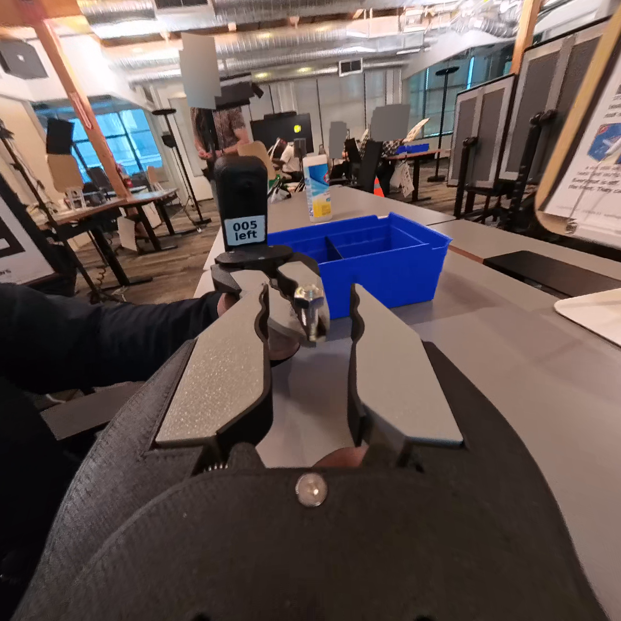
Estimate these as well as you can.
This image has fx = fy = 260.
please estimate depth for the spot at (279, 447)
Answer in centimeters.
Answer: It's 24.8 centimeters away.
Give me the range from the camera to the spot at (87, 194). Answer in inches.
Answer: It's about 89.4 inches away.
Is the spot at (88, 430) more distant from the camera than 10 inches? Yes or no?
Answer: Yes.
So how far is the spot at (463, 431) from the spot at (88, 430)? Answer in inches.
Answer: It comes to 23.1 inches.
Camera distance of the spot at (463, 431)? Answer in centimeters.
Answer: It's 6.4 centimeters away.
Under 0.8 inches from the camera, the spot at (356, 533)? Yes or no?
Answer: No.
